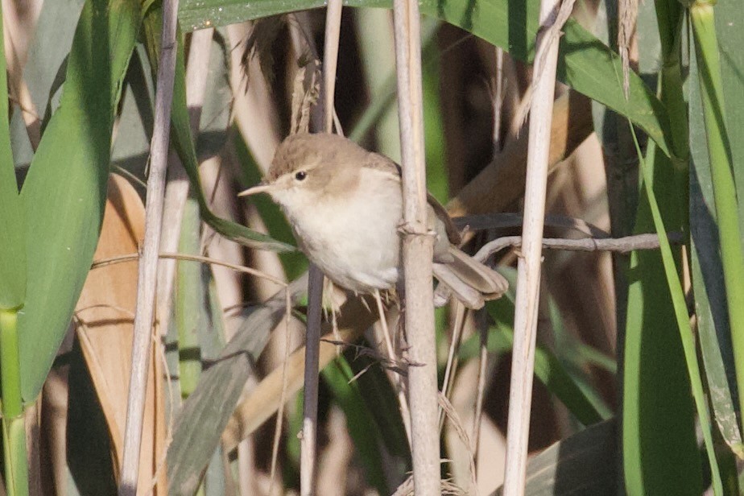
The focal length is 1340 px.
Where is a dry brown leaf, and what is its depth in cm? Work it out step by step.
Pixel: (514, 159)
Edges: (453, 216), (589, 106)
Apparent size = √((589 - 453)² + (216 - 106)²) = 175 px
True size ≈ 7.9 cm
Depth = focal length × true size / apparent size = 1340 × 7.9 / 175 = 60.5 cm
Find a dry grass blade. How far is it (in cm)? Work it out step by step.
Pixel: (295, 374)
Edges: (222, 440), (369, 306)
Apparent size = √((369 - 222)² + (440 - 306)²) = 199 px
True size ≈ 9.1 cm
Depth = focal length × true size / apparent size = 1340 × 9.1 / 199 = 61.3 cm
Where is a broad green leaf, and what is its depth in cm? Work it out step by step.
Pixel: (188, 141)
Edges: (146, 15), (245, 245)
Apparent size = √((245 - 146)² + (245 - 15)²) = 250 px
True size ≈ 9.3 cm
Depth = focal length × true size / apparent size = 1340 × 9.3 / 250 = 49.8 cm
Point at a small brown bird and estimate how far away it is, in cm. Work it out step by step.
Pixel: (363, 218)
Edges: (274, 160), (493, 298)
Apparent size = √((493 - 274)² + (298 - 160)²) = 259 px
True size ≈ 10.3 cm
Depth = focal length × true size / apparent size = 1340 × 10.3 / 259 = 53.3 cm
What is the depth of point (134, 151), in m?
0.583
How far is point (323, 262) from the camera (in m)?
0.522
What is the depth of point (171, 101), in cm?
47.5
